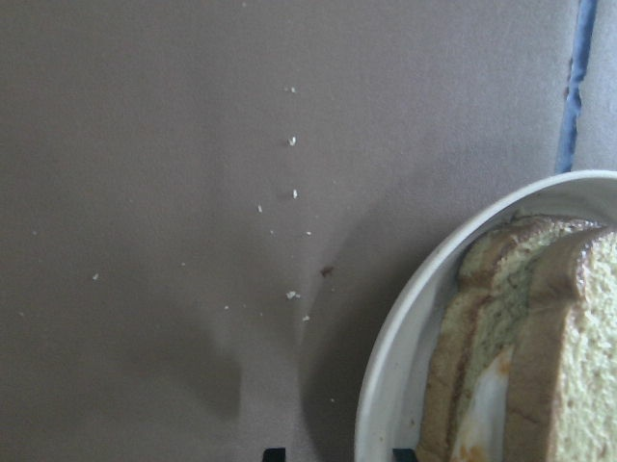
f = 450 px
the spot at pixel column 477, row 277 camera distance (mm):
170
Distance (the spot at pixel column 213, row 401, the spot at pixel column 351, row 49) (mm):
140
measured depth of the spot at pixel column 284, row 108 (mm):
161
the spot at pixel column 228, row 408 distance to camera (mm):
167
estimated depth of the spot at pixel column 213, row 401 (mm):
165
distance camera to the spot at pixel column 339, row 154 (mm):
169
